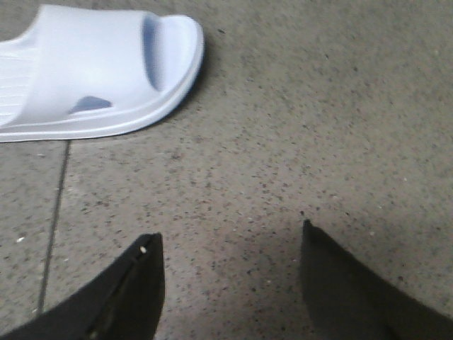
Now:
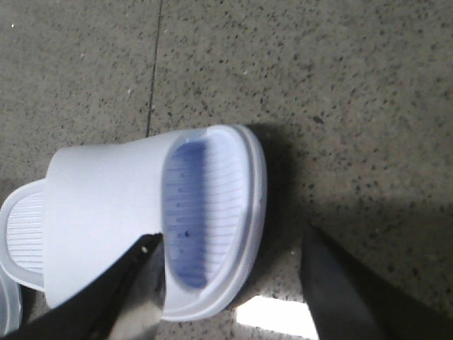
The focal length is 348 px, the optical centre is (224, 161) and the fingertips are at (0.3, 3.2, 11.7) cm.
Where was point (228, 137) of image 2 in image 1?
[180, 23]
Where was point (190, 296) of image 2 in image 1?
[154, 93]
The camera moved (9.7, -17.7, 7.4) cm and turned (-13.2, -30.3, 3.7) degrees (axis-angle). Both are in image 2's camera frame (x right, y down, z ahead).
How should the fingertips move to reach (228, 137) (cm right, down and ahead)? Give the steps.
Same point in image 1: (180, 23)
Lens distortion: small
With the camera's turn undone = (180, 23) rotated by (13.2, 30.3, -3.7) degrees = (366, -101)
Shift in y = -101 - 137 = -238 px
Pixels from centre = -101 - 161 = -262 px
Depth = (focal length * move down - pixels from centre * move ahead) / shift = (348 * (-17.7) - (-262) * 7.4) / (-238) = (-6159.6 - (-1938.8)) / (-238) = -4220.8 / (-238) = 17.7 cm
Right of the camera = (x - centre x) * depth / focal length = (228 - 224) * 17.7 / 348 = 0.2 cm
Down from the camera = (y - centre y) * depth / focal length = (137 - 161) * 17.7 / 348 = -1.2 cm
Offset = (right, down, depth) - fingertips = (0.2, -1.2, 17.7) - (0.3, 3.2, 11.7) = (-0.1, -4.4, 6.0) cm
Between the fingers? no
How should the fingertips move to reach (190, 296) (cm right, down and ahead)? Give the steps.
Same point in image 1: (154, 93)
Lens distortion: small
With the camera's turn undone = (154, 93) rotated by (13.2, 30.3, -3.7) degrees = (338, -3)
Shift in y = -3 - 296 = -299 px
Pixels from centre = -3 - 161 = -164 px
Depth = (focal length * move down - pixels from centre * move ahead) / shift = (348 * (-17.7) - (-164) * 7.4) / (-299) = (-6159.6 - (-1213.6)) / (-299) = -4946 / (-299) = 16.5 cm
Right of the camera = (x - centre x) * depth / focal length = (190 - 224) * 16.5 / 348 = -1.6 cm
Down from the camera = (y - centre y) * depth / focal length = (296 - 161) * 16.5 / 348 = 6.4 cm
Offset = (right, down, depth) - fingertips = (-1.6, 6.4, 16.5) - (0.3, 3.2, 11.7) = (-1.9, 3.2, 4.8) cm
Between the fingers? no
